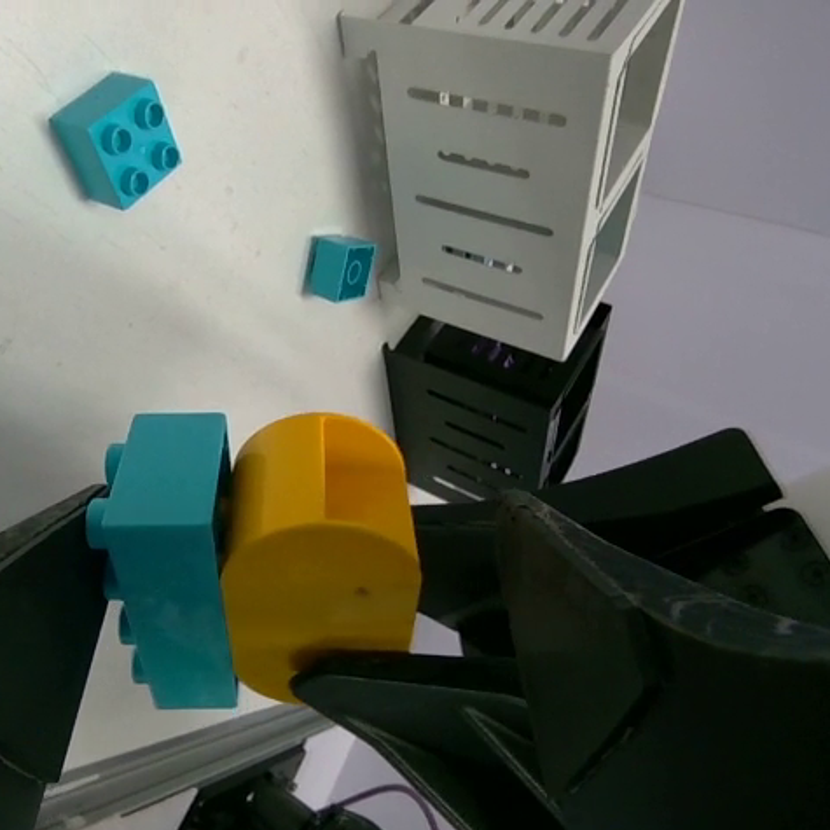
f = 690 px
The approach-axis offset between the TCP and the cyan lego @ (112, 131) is 5.1 in.
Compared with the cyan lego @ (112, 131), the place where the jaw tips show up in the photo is lower.
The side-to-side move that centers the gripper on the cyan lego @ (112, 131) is 2.6 in to the left.
